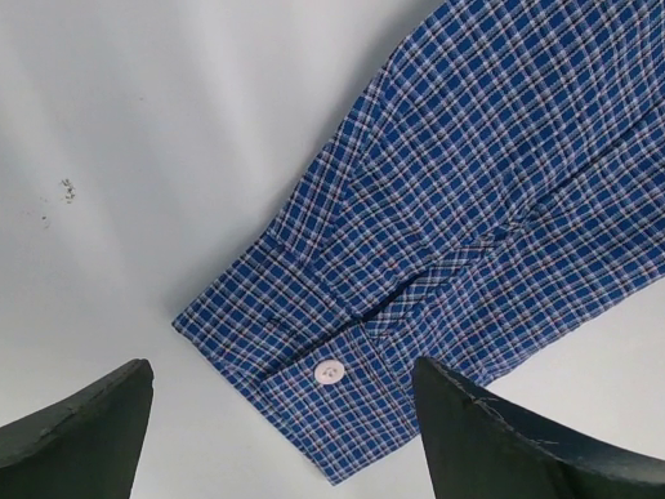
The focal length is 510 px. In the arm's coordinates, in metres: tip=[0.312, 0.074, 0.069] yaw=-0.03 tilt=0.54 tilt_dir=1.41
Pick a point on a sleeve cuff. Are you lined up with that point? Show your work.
Sleeve cuff: pixel (282, 321)
Where the gripper would land: (275, 303)
Offset right in the image ≈ 0.003 m
Offset up in the image ≈ -0.008 m
Image right, in the arm's axes = (cos(yaw), sin(yaw)) = (cos(-0.03), sin(-0.03)) = (1.000, -0.030)
Image up, in the arm's axes = (-sin(yaw), cos(yaw)) = (0.030, 1.000)
Move = offset right * image right + offset up * image up = 0.003 * (1.000, -0.030) + (-0.008) * (0.030, 1.000) = (0.003, -0.008) m
New position = tip + move = (0.312, 0.074) + (0.003, -0.008) = (0.315, 0.066) m
Distance to move = sqrt(0.003^2 + (-0.008)^2) = 0.009 m
Lined up (within 0.02 m)? 0.009 < 0.02, so yes
